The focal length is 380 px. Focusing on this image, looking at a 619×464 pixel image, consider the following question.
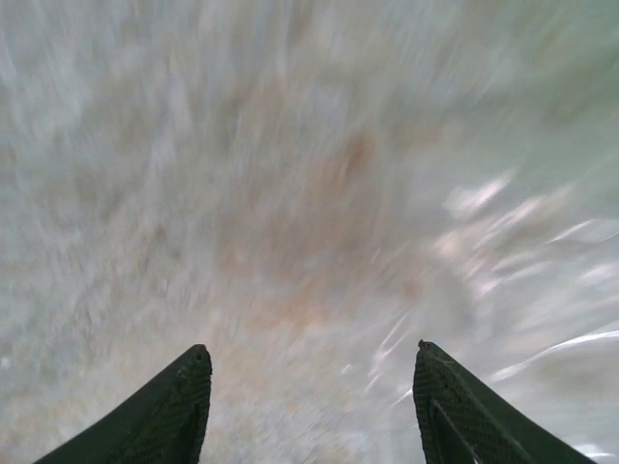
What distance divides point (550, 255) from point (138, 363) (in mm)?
198

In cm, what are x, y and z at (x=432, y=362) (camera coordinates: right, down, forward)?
(2.7, 2.8, 8.3)

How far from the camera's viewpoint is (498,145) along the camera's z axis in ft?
0.48

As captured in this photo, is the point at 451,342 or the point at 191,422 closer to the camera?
the point at 191,422

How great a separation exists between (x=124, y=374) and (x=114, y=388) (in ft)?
0.04

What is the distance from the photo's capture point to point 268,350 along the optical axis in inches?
6.97

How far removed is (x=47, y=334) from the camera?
21.2 centimetres

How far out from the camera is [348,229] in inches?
6.42

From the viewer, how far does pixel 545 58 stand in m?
0.14

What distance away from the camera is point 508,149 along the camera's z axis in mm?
145

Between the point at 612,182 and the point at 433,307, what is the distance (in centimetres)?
7.9

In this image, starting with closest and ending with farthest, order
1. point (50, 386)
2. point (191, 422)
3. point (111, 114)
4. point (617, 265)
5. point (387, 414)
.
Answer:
point (191, 422) → point (617, 265) → point (387, 414) → point (111, 114) → point (50, 386)

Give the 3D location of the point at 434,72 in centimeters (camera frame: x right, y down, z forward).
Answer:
(5.0, -6.4, 14.9)

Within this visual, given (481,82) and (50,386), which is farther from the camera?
(50,386)

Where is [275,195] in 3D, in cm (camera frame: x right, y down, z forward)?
(-1.5, -1.7, 17.0)

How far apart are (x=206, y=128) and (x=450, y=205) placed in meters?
0.11

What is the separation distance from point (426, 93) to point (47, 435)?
0.891 feet

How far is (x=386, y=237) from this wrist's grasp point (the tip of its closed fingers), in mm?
78

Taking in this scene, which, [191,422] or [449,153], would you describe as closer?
[191,422]

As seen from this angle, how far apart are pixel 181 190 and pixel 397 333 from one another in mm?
119

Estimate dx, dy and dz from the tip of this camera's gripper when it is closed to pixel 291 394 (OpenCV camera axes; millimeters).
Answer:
(-9, 42, 80)

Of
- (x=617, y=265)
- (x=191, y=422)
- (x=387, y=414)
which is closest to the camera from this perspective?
(x=191, y=422)

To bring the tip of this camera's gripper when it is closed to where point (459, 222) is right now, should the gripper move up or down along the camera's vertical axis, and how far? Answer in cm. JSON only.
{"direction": "up", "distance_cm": 3.7}

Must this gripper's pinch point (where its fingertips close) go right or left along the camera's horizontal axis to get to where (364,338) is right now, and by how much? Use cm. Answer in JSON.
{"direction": "right", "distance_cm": 2.3}

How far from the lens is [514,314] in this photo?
0.15 m

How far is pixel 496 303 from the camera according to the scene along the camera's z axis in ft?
0.49

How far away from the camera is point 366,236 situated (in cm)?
16.1
